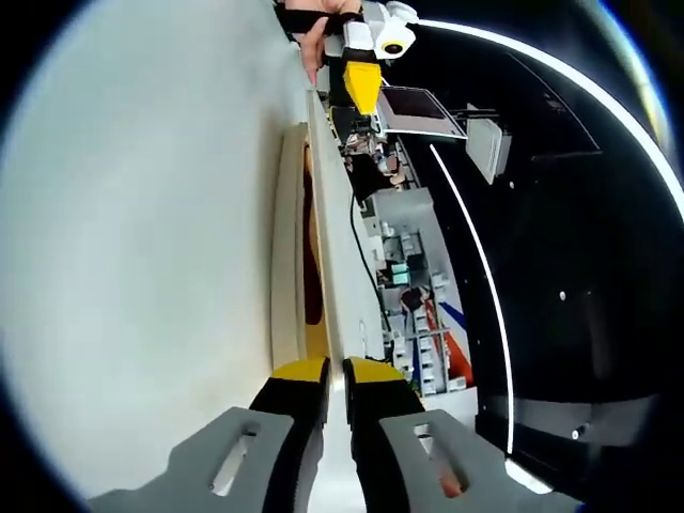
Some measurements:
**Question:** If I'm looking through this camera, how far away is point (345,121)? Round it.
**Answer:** About 8 inches from the camera.

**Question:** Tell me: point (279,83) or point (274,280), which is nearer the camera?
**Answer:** That's point (274,280).

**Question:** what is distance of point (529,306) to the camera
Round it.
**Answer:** Roughly 94 inches.

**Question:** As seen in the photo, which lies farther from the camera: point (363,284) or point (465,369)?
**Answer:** Point (465,369) sits farther back.

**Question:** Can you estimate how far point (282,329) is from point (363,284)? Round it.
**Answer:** About 18 inches.

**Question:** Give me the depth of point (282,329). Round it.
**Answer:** Around 5 inches.

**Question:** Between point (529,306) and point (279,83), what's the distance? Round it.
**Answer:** Somewhere around 147 inches.

